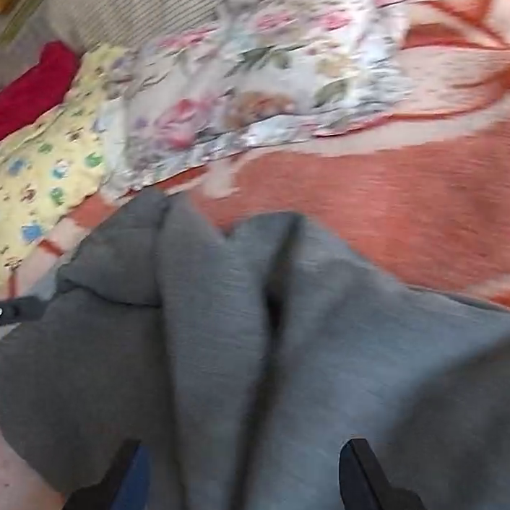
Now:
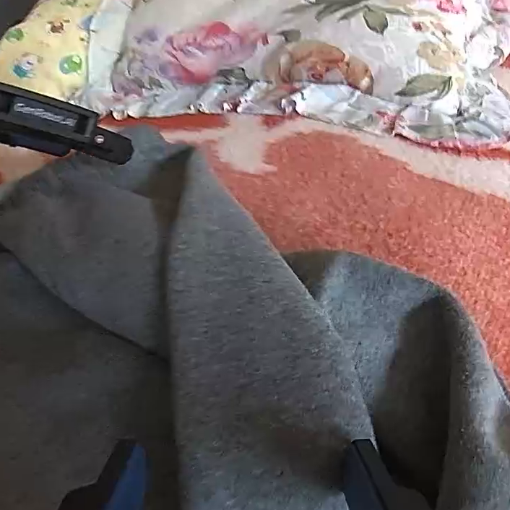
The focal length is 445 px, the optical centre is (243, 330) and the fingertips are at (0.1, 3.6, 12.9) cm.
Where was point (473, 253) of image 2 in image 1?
[360, 192]
